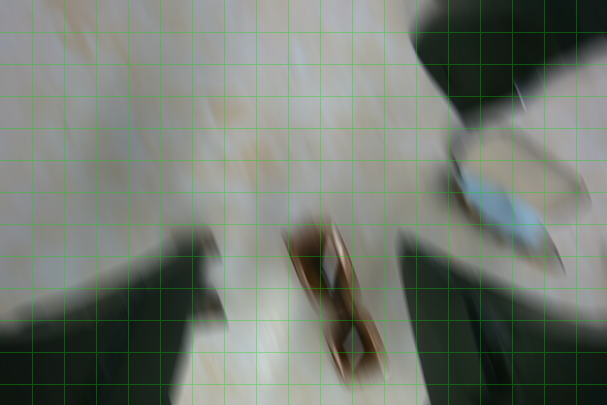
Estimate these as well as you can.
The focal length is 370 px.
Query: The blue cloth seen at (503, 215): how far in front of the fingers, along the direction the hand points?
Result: 0.130 m.
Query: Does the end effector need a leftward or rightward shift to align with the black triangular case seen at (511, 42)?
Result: Right.
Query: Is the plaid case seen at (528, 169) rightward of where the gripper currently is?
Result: Yes.
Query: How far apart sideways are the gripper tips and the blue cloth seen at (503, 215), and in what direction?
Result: 0.190 m to the right.
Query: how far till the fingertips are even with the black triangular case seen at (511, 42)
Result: 0.198 m.
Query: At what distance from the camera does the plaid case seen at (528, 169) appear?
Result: 0.378 m.
